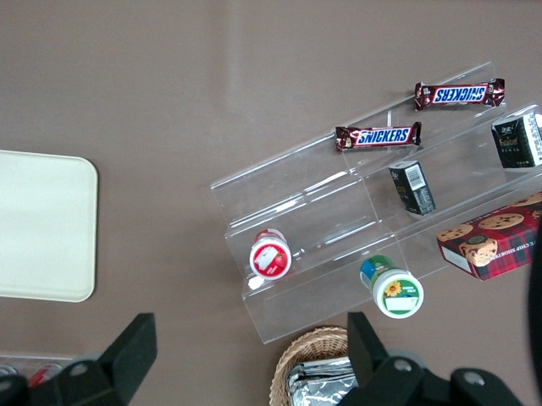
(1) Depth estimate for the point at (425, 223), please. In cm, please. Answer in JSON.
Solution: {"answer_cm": 49.5}
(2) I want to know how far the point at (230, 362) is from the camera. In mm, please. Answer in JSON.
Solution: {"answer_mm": 616}
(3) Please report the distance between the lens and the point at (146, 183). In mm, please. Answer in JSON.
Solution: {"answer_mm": 577}
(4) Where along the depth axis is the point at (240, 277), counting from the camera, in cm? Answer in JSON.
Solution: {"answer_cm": 59.9}
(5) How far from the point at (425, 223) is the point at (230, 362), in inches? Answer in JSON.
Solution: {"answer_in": 16.5}
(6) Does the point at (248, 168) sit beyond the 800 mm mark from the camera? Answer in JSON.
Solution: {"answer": false}
